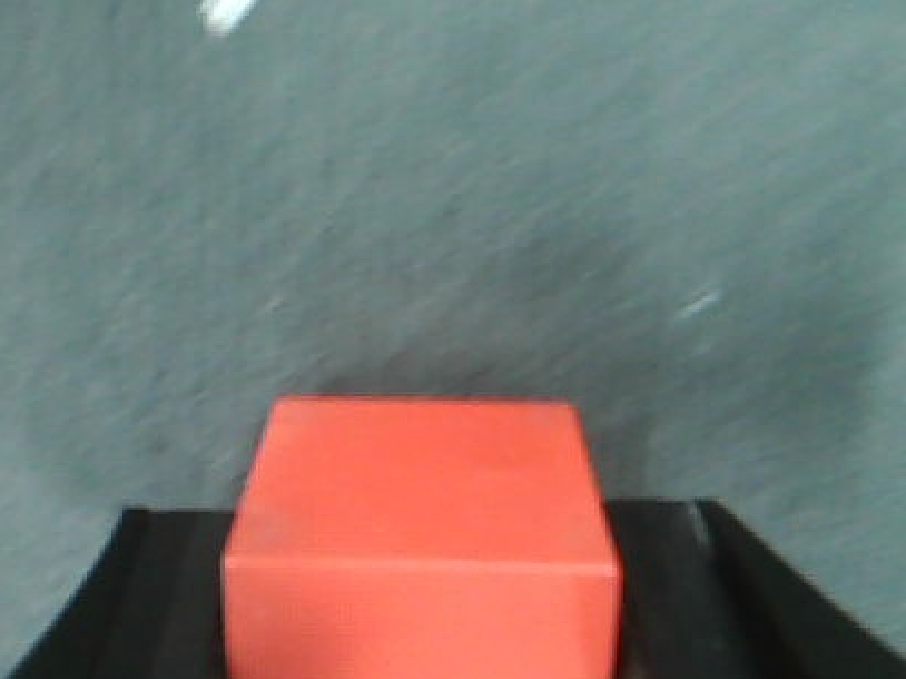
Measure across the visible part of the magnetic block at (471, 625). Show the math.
True size: about 3.3 cm
Endpoints: (225, 625), (615, 625)
Size in pixels = 615 - 225 = 390 px
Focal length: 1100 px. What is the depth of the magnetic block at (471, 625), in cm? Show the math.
Distance = focal length * true size / size in pixels = 1100 * 3.3 / 390 = 9.3 cm
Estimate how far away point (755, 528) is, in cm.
12.5
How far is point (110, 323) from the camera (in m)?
0.122
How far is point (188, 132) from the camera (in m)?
0.115
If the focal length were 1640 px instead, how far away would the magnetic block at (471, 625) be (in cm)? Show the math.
Distance = focal length * true size / size in pixels = 1640 * 3.3 / 390 = 13.9 cm
